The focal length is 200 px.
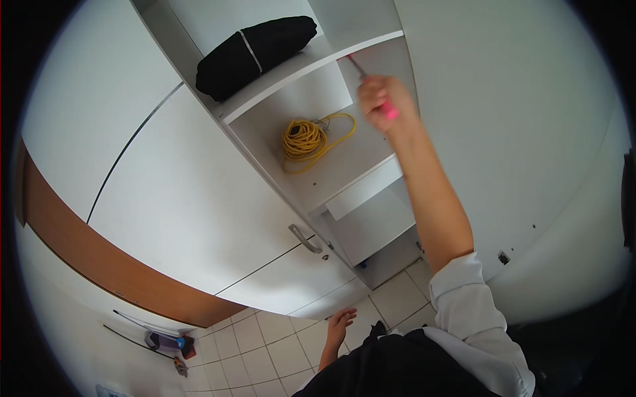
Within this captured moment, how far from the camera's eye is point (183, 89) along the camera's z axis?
197 mm

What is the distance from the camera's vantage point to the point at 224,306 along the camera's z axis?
139.3cm

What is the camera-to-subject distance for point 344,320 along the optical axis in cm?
45.6

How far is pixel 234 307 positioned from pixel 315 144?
1574 mm

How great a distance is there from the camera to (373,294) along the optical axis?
1247mm

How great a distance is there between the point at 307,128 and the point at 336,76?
11.28 inches

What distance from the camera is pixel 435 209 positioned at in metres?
0.228

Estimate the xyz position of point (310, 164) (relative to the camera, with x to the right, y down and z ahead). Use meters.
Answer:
(-0.050, -0.114, 0.641)

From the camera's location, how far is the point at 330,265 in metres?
0.689

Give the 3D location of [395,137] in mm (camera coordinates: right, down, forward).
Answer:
(86, -77, 233)

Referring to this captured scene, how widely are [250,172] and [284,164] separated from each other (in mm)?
372

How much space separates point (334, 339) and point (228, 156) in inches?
18.58

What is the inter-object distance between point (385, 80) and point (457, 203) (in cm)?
18.7

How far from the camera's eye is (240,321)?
146.4 centimetres

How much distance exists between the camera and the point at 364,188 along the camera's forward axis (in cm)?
57.5

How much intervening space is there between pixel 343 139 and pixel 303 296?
63.8 cm

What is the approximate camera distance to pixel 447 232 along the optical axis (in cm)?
22.3

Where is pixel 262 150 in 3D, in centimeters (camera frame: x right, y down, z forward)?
(-23.4, -18.0, 70.7)
